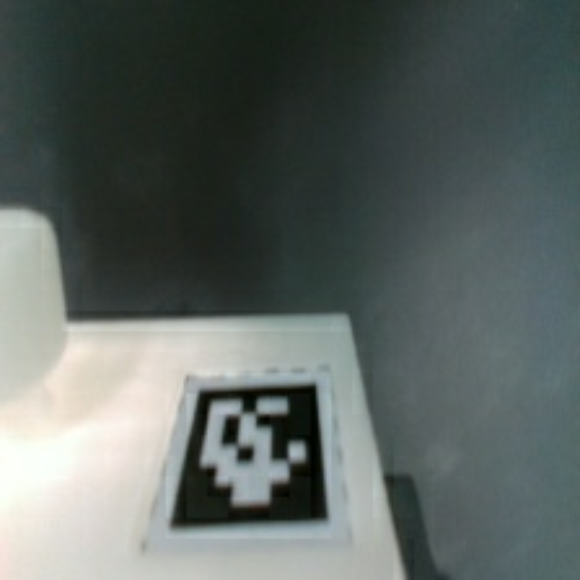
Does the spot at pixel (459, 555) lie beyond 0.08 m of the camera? yes
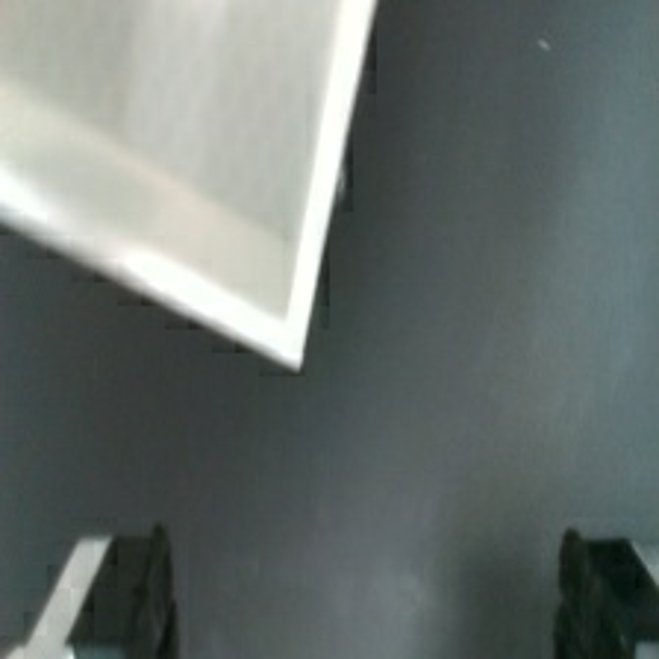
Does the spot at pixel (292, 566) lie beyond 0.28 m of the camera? no
